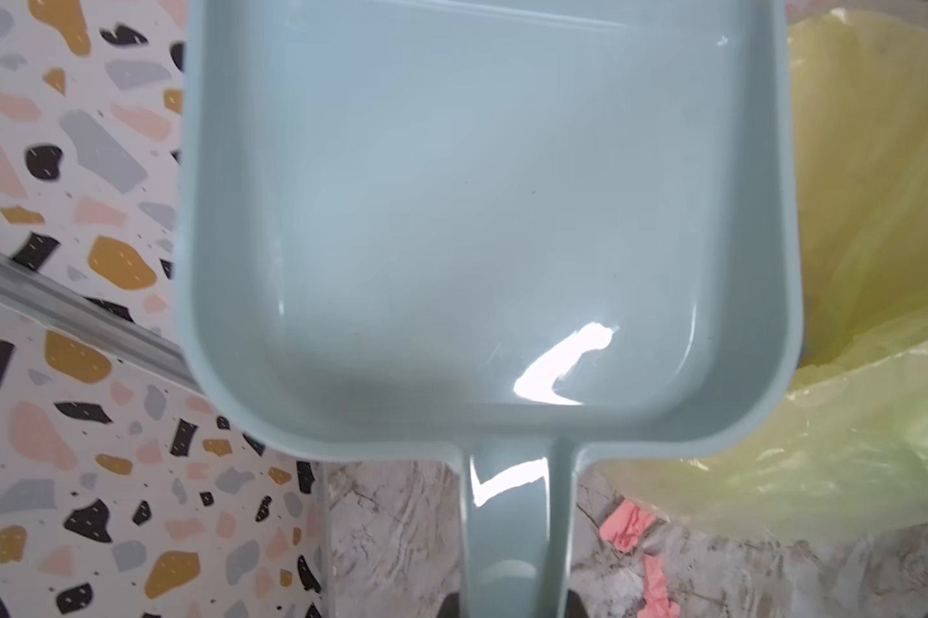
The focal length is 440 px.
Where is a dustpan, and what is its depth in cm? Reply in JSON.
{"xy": [490, 259], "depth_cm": 10.6}
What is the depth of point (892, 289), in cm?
23.9
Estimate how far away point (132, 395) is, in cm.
53.8
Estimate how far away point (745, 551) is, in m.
0.378
